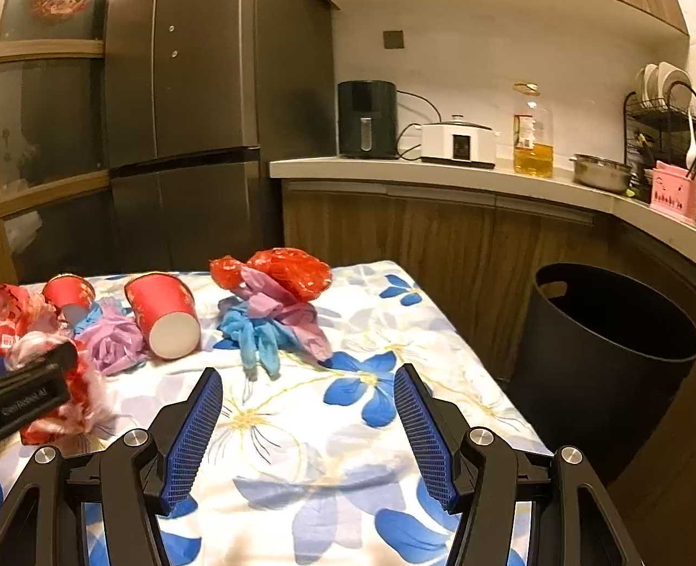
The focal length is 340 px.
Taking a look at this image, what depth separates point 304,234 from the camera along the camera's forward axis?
0.99 metres

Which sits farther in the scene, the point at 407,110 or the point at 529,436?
the point at 407,110

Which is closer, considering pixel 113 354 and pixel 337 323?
pixel 113 354

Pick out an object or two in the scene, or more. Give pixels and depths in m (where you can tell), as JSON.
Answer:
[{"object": "cup", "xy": [165, 308], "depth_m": 0.264}, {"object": "cloth", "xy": [314, 489], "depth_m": 0.172}, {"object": "counter", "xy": [450, 171], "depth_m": 0.779}, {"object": "black bin", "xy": [601, 358]}, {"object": "dark fridge", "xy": [182, 107], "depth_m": 0.801}]

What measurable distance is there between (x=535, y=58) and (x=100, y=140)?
185.9 cm

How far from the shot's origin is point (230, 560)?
12.3 cm

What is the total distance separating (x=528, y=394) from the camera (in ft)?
0.94

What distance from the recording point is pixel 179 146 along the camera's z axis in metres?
0.86

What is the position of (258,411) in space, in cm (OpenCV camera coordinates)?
(-6.5, 9.5, 22.7)

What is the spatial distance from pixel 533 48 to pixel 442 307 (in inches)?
45.52

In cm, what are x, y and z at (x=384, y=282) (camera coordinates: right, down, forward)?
(5.6, -0.1, 50.4)

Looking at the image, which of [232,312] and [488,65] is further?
[488,65]

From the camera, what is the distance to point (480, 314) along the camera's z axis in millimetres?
899

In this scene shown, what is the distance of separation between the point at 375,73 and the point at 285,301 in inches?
51.08

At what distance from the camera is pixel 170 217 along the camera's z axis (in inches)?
38.17

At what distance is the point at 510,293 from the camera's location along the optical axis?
84.7cm

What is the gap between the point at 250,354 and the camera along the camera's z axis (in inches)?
10.70

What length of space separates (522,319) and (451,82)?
37.81 inches
